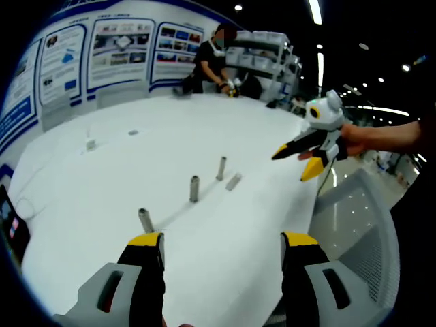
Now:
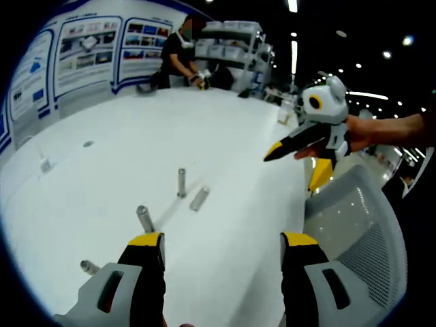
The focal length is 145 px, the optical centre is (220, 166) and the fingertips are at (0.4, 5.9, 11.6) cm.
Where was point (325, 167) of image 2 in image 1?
[315, 164]
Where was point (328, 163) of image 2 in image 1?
[318, 160]
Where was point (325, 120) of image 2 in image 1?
[322, 127]
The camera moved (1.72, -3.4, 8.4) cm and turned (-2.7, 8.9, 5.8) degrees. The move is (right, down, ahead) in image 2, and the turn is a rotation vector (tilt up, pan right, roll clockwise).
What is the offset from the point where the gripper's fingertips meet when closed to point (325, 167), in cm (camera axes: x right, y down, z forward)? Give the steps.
Match in image 1: (315, 164)
Lens distortion: too large to triangulate
Estimated depth ≈ 14.5 cm
Right of the camera ≈ 13.1 cm
Down from the camera ≈ 0.1 cm
From the fingertips = (right, down, depth) - fingertips = (13.1, 0.1, 14.5) - (0.4, 5.9, 11.6) = (12.7, -5.8, 2.9) cm
Would the fingertips close on that exact spot? no
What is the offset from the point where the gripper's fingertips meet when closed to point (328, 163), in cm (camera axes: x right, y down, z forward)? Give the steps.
Match in image 1: (318, 160)
Lens distortion: too large to triangulate
Estimated depth ≈ 14.5 cm
Right of the camera ≈ 13.6 cm
Down from the camera ≈ -0.5 cm
From the fingertips = (right, down, depth) - fingertips = (13.6, -0.5, 14.5) - (0.4, 5.9, 11.6) = (13.2, -6.4, 2.9) cm
Would the fingertips close on that exact spot? no
